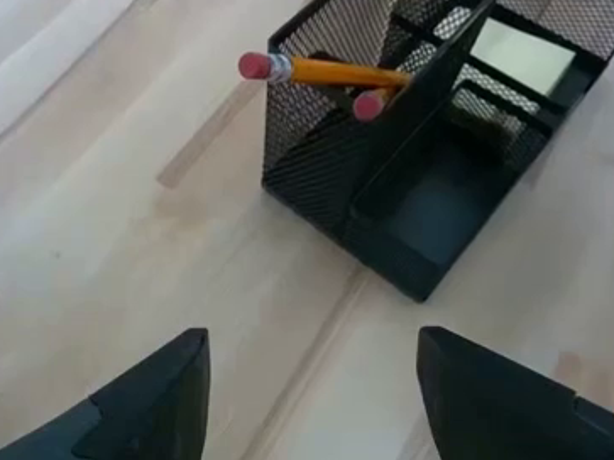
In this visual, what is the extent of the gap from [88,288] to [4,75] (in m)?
0.157

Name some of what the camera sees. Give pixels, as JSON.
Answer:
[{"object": "black wire-mesh organizer tray", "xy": [447, 115]}]

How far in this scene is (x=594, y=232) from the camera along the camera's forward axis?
29.9cm

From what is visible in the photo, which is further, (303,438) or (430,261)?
(430,261)

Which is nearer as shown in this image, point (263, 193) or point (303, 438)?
point (303, 438)

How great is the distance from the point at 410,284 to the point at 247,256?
82mm

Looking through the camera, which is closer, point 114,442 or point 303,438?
point 114,442

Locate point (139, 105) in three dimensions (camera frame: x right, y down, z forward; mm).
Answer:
(-99, -73, 318)

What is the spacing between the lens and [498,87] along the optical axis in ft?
1.064

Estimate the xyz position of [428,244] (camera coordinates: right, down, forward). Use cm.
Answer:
(6.1, 0.8, 28.5)

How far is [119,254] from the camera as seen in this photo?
272 mm

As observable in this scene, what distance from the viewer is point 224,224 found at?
11.22 inches

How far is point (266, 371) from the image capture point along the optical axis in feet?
0.818

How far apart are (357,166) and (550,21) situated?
19.7 cm

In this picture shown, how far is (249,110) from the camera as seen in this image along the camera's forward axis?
0.322 m

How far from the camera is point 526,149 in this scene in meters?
0.318

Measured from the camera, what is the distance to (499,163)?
313 mm

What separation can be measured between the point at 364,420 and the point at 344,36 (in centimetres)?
17.5
